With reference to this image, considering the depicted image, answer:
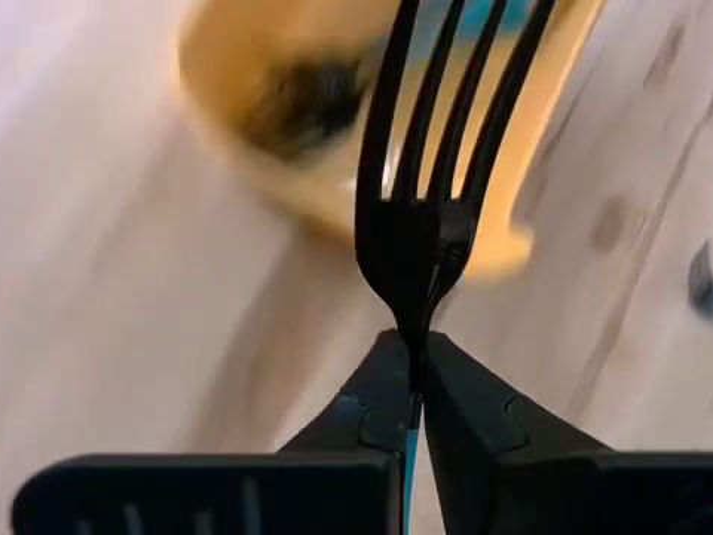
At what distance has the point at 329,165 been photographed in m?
0.23

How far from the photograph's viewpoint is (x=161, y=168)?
0.726ft

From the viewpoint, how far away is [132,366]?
21.3cm

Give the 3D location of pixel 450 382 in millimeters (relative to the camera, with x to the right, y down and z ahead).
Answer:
(15, 19, 78)

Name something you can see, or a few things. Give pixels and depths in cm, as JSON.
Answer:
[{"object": "yellow bin", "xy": [288, 179], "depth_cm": 21.1}]

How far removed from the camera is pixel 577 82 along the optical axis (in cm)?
27.1

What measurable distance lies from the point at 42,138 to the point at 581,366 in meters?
0.29

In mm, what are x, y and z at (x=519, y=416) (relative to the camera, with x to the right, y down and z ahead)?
(23, 21, 66)

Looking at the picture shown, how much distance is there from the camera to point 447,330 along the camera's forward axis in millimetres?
245

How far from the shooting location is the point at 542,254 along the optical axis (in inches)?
10.20

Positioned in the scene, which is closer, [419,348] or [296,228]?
[419,348]

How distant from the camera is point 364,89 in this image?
23.3 cm

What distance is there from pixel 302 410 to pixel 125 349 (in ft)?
0.27

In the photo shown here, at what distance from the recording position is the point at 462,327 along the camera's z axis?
0.809ft

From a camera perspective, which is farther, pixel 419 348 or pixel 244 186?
pixel 244 186

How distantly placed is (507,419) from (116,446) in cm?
19.9

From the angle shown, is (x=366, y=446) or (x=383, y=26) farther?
(x=383, y=26)

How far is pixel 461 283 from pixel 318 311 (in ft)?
0.25
